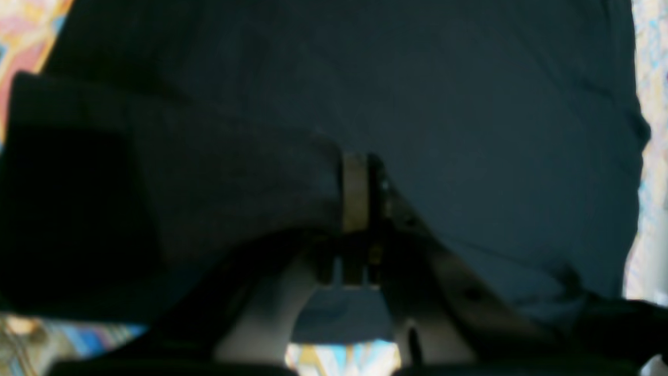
Estimate, in the real 3D scene, the distance from the surface at column 613, row 222 to the surface at column 609, row 143.
(a) 2.2 in
(b) 4.4 in
Answer:
b
Estimate, in the real 3D scene, the distance from the surface at column 330, row 39 to the surface at column 458, row 187.
(a) 1.6 in
(b) 5.4 in
(c) 3.0 in
(d) 0.9 in
Answer:
b
Estimate, in the real 3D scene, the distance from the surface at column 374, row 354 to the surface at column 621, row 152.
(a) 18.4 in
(b) 6.2 in
(c) 10.7 in
(d) 3.6 in
Answer:
a
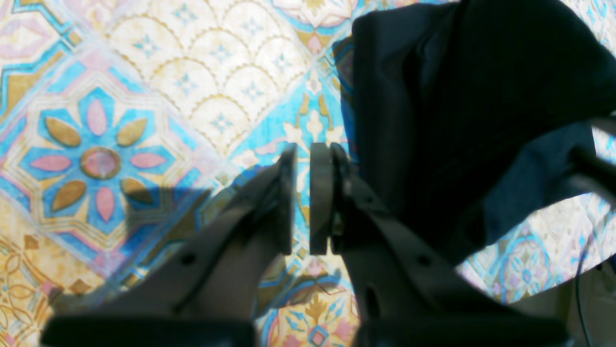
Estimate, in the real 3D scene, the distance from the surface at column 551, row 238 to the surface at column 227, row 106.
(a) 14.5 in
(b) 21.9 in
(c) 33.3 in
(d) 9.5 in
Answer:
a
Estimate, in the real 3D scene, the distance from the surface at column 169, row 145 to the surface at column 122, row 15.
(a) 1.6 in
(b) 2.8 in
Answer:
b
Estimate, in the real 3D scene, the distance from the surface at column 222, row 280 to the surface at column 47, row 225.
(a) 7.2 in
(b) 5.1 in
Answer:
b
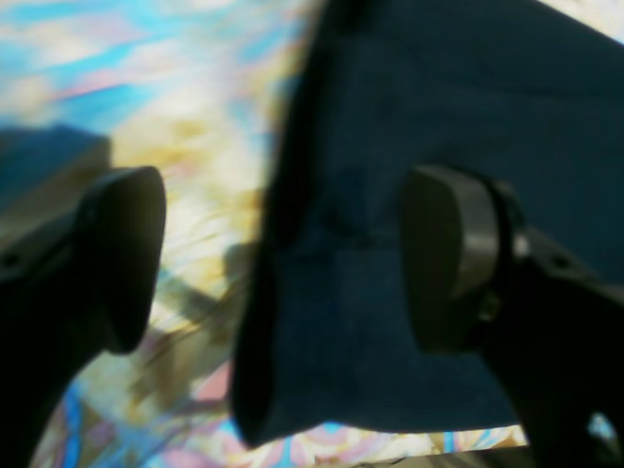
Estimate, in the real 3D scene, the distance from the surface at column 32, row 116 to the surface at column 68, row 5.
(a) 1.3 in
(b) 0.9 in
(c) 0.6 in
Answer:
a
Estimate, in the real 3D scene, the distance from the surface at column 168, row 277 to the surface at column 195, row 331.
Answer:
0.9 in
Estimate, in the real 3D scene, the distance from the surface at column 445, row 127 to the surface at column 317, row 312.
(a) 3.4 in
(b) 6.1 in
Answer:
a
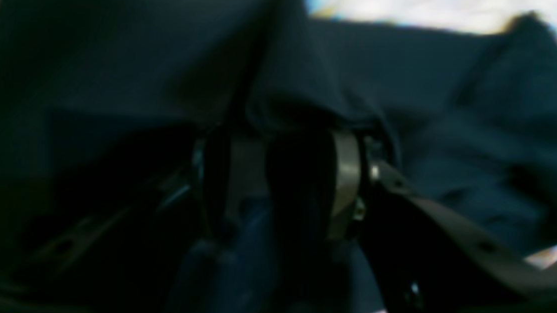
Estimate, in the real 3D scene, the distance from the surface at column 137, row 88 to the surface at column 42, row 126.
(a) 2.8 in
(b) 5.4 in
(c) 1.4 in
Answer:
c
Estimate, in the real 3D scene, the distance from the surface at column 62, row 39 to the surface at column 52, row 83.
Answer:
0.7 in
Estimate, in the real 3D scene, the distance from the surface at column 461, row 1 to the surface at column 28, row 121.
(a) 2.2 in
(b) 1.0 in
(c) 4.7 in
(d) 9.9 in
Answer:
d
